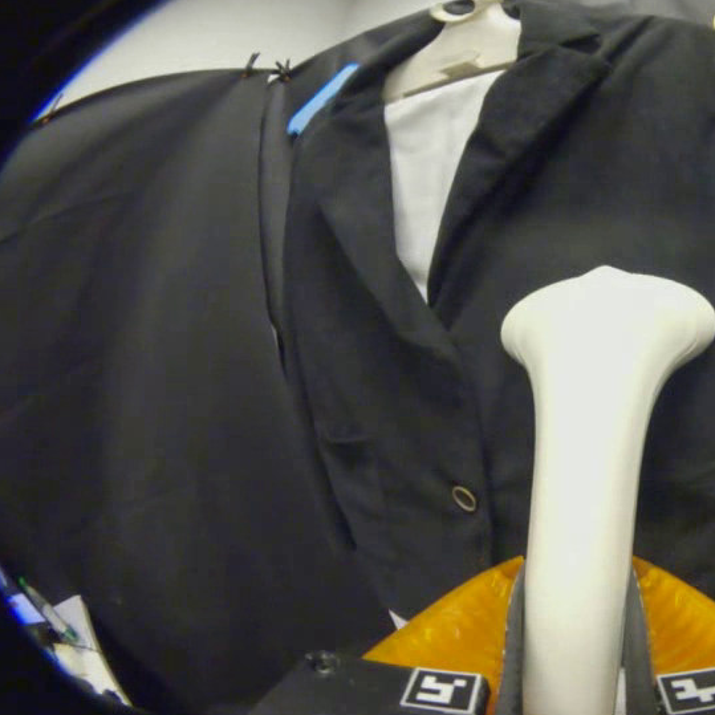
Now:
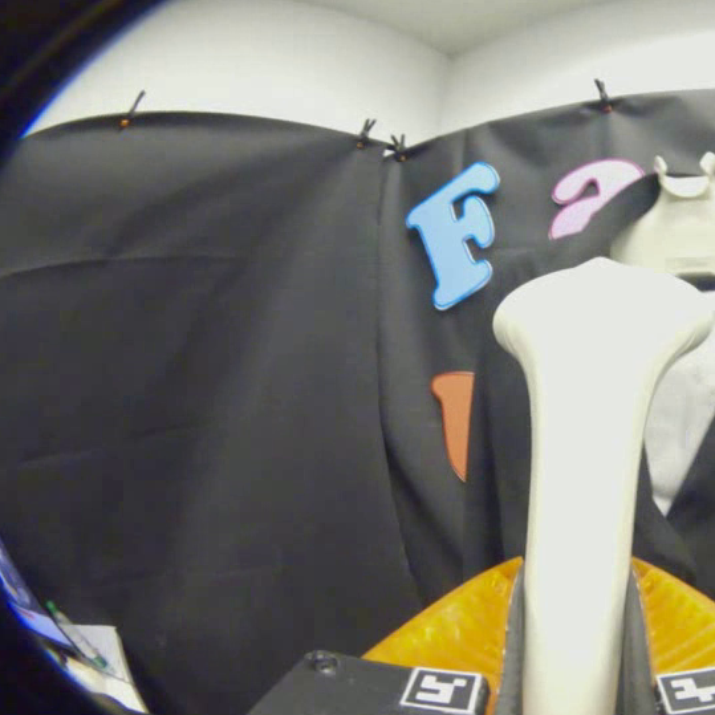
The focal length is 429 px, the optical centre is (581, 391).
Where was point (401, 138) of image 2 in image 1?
[285, 63]
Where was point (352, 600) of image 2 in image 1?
[267, 509]
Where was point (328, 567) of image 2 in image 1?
[238, 475]
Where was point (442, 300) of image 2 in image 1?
hidden
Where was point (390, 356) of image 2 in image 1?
[274, 254]
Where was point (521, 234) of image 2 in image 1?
hidden
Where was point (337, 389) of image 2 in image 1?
[227, 294]
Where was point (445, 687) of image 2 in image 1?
on the gripper
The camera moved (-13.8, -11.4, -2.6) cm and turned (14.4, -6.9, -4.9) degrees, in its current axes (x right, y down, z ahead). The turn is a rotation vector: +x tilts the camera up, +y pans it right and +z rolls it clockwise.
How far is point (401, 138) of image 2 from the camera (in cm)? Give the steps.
Same point in image 1: (285, 63)
Lens distortion: too large to triangulate
Depth by eye ≈ 89.2 cm
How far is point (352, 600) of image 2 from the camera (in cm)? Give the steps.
Same point in image 1: (267, 509)
Lens distortion: too large to triangulate
Depth by eye ≈ 77.5 cm
